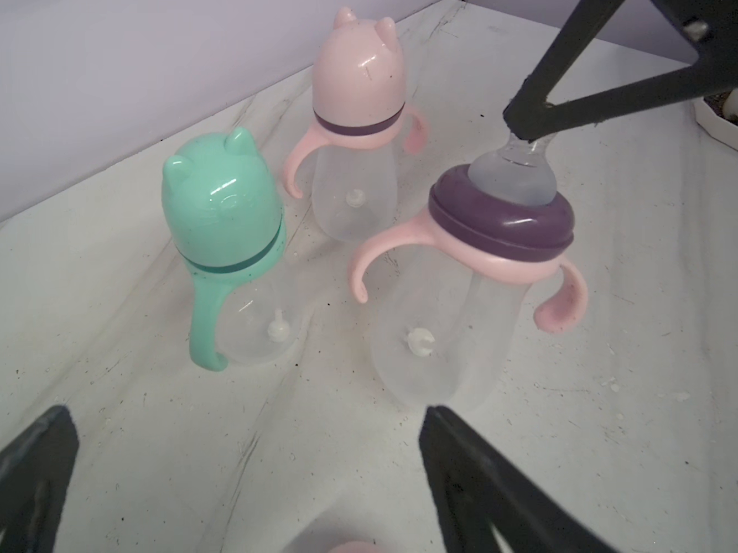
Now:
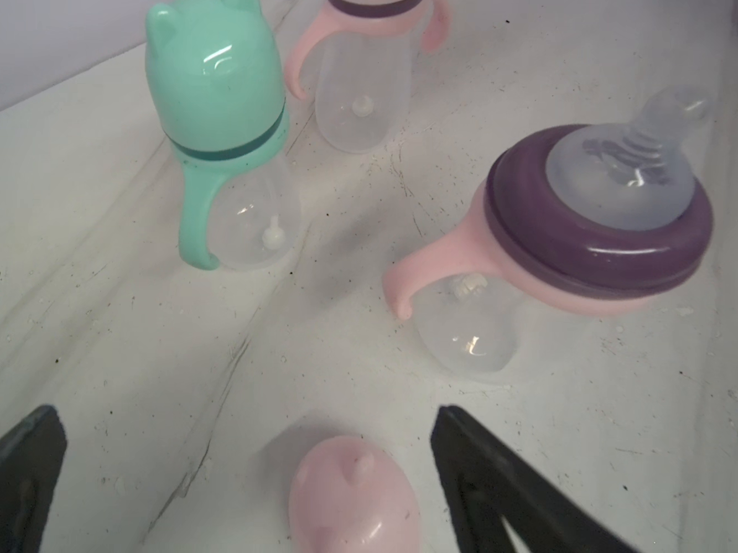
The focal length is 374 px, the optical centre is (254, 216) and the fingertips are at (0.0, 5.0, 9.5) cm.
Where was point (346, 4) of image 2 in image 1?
[332, 125]
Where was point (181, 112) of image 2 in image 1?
[192, 237]
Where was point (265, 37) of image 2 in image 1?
[263, 173]
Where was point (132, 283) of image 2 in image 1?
[144, 379]
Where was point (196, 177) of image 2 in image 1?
[205, 286]
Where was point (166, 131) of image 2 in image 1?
[179, 249]
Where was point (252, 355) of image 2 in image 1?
[261, 453]
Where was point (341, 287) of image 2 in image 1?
[345, 378]
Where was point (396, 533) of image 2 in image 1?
out of view
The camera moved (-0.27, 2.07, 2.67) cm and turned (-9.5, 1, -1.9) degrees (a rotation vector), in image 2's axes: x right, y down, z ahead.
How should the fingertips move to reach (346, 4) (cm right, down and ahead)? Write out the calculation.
Same point in image 1: (332, 125)
Lens distortion: small, but non-square pixels can throw off triangulation
Estimated depth ≈ 23.6 cm
Right of the camera ≈ 5.9 cm
Down from the camera ≈ -12.5 cm
Offset = (right, down, depth) − fingertips = (5.9, -12.5, 23.6) − (0.0, 5.0, 9.5) = (5.9, -17.5, 14.1) cm
Between the fingers? no
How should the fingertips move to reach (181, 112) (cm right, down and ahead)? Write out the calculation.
Same point in image 1: (192, 237)
Lens distortion: small, but non-square pixels can throw off triangulation
Estimated depth ≈ 17.0 cm
Right of the camera ≈ -3.3 cm
Down from the camera ≈ -4.4 cm
Offset = (right, down, depth) − fingertips = (-3.3, -4.4, 17.0) − (0.0, 5.0, 9.5) = (-3.3, -9.4, 7.5) cm
Between the fingers? no
